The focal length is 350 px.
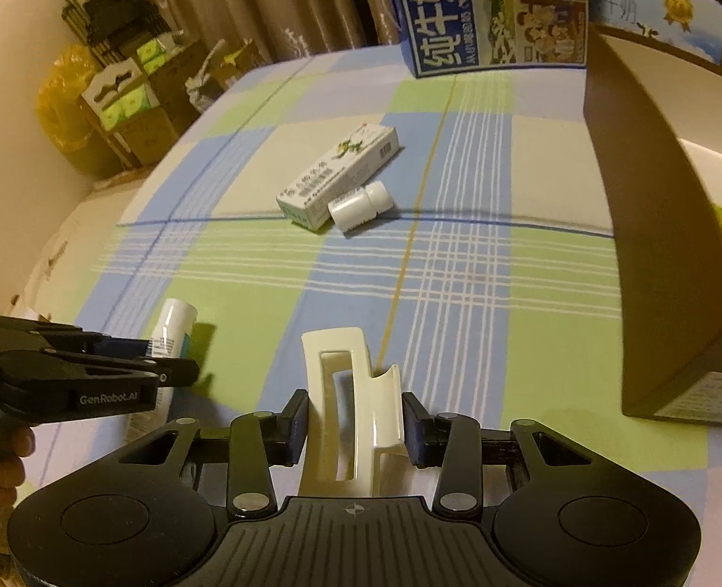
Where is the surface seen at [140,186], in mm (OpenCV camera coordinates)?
(-809, -408, 1085)

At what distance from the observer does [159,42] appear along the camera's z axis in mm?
966

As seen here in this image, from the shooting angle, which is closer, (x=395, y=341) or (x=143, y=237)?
(x=395, y=341)

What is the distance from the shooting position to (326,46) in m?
1.290

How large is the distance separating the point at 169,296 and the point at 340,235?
169mm

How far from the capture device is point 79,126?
100.7 cm

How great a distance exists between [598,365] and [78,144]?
1.773 metres

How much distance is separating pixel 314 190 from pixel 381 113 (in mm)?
178

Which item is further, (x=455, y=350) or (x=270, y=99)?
(x=270, y=99)

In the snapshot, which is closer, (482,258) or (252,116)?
(482,258)

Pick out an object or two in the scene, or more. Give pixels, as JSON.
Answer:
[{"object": "white hair clip", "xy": [351, 407]}]

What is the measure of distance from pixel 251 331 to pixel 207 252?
116mm

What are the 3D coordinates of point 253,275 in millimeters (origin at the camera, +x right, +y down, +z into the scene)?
(-88, -15, 282)

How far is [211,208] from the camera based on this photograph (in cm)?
35.7

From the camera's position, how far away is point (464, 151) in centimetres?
31.0

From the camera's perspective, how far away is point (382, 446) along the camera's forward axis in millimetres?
118

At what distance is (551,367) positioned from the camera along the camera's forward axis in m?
0.183

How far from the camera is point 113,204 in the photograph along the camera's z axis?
42.86 inches
